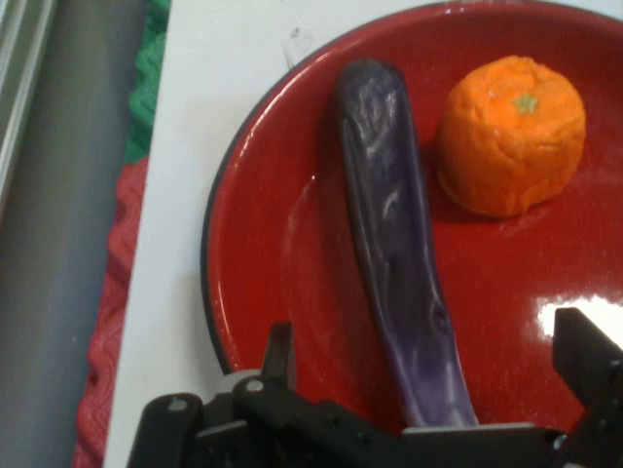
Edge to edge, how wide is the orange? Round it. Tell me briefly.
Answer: Close to 6 centimetres.
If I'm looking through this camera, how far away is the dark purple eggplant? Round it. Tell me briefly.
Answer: 24 centimetres or so.
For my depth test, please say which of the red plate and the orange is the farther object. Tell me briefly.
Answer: The red plate sits farther back.
